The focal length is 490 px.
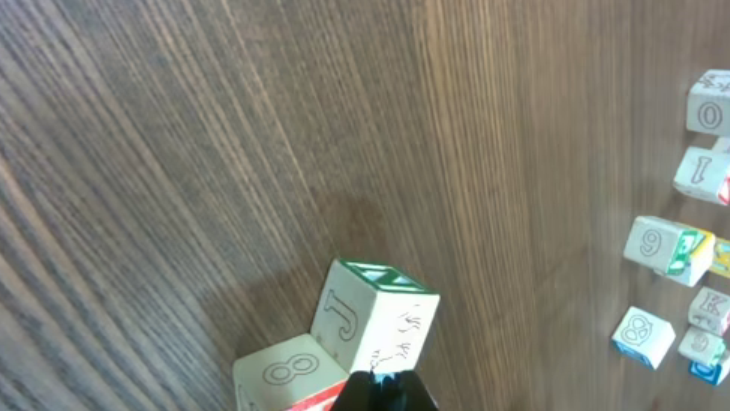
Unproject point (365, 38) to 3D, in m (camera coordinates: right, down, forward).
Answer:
(0.000, -0.053, 0.156)

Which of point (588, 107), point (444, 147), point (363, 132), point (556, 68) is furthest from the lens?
point (588, 107)

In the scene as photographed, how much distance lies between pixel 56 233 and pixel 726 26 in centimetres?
37.7

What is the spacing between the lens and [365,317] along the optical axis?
15.5 cm

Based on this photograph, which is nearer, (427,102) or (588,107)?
(427,102)

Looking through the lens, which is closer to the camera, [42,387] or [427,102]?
[42,387]

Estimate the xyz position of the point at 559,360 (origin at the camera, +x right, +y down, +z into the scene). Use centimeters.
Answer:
(12.8, 10.2, 30.9)

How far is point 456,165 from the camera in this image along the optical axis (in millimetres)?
197

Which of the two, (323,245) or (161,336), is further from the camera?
(323,245)

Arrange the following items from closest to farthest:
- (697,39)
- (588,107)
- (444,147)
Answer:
(444,147), (588,107), (697,39)

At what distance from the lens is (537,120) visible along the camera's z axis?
219 millimetres

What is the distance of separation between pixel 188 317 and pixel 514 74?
0.154 metres

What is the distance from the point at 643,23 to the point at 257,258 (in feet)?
0.748

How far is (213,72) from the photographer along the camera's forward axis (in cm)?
13.2

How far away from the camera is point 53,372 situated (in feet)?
0.431

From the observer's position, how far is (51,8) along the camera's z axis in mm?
109

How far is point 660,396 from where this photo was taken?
0.472 meters

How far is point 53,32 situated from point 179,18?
2.7 cm

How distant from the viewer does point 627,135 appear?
10.63 inches

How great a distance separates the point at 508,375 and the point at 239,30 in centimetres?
23.6

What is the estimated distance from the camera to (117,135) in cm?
12.4

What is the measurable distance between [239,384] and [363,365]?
42 mm

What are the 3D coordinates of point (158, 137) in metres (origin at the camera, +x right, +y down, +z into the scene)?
(-0.054, -0.018, 0.129)
